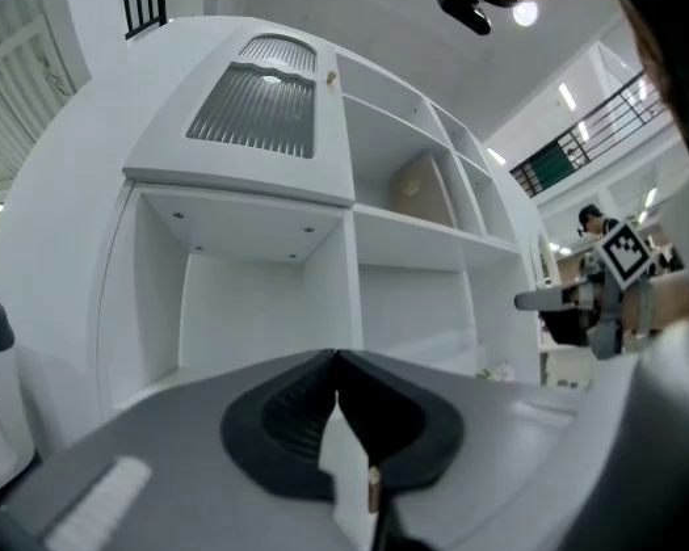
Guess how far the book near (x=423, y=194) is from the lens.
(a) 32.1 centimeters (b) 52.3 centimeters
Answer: b
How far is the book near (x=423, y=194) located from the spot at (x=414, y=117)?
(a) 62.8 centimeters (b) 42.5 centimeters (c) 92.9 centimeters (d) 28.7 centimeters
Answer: b
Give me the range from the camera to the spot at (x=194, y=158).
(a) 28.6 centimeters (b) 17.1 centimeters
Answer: b
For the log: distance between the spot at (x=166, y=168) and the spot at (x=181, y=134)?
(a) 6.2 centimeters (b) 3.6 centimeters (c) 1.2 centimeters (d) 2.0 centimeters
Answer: a
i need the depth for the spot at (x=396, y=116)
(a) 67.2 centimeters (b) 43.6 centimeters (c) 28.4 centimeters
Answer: a
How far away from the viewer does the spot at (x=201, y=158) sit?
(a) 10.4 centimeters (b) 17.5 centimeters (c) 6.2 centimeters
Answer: b
